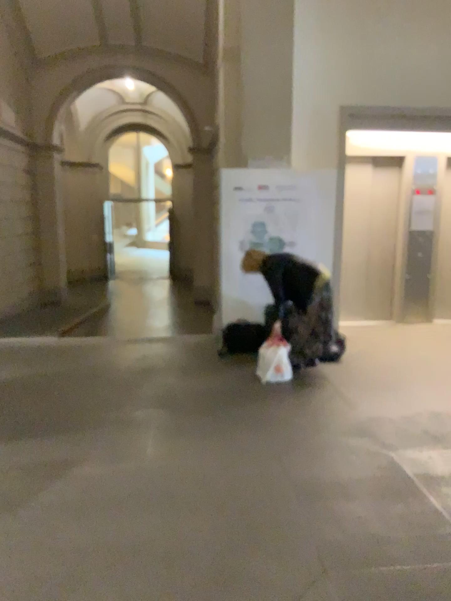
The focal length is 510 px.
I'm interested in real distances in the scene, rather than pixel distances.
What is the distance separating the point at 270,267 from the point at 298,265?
0.87 ft

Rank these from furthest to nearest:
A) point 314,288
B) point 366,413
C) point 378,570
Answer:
point 314,288 → point 366,413 → point 378,570

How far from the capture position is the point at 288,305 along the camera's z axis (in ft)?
15.5

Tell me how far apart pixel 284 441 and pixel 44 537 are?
158 centimetres

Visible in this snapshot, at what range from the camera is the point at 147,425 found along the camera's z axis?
142 inches

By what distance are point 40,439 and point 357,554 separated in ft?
7.01

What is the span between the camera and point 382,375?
4668mm

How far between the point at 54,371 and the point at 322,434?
2613mm

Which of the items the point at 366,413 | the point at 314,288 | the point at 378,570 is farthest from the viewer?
the point at 314,288

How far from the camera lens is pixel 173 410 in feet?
12.7

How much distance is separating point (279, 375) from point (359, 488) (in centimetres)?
177

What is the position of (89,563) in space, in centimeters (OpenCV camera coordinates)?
(-59, 114, 220)

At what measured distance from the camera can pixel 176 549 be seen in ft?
7.49

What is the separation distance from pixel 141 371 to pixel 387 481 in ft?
8.51

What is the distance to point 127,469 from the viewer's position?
9.76 ft

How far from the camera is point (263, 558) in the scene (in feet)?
7.29

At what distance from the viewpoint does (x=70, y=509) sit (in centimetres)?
258

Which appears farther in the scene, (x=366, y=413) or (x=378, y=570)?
(x=366, y=413)

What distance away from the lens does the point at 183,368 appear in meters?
4.88

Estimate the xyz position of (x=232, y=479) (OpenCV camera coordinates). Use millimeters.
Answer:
(34, 1020, 2877)

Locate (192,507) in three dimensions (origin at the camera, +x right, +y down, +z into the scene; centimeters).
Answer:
(-17, 107, 261)
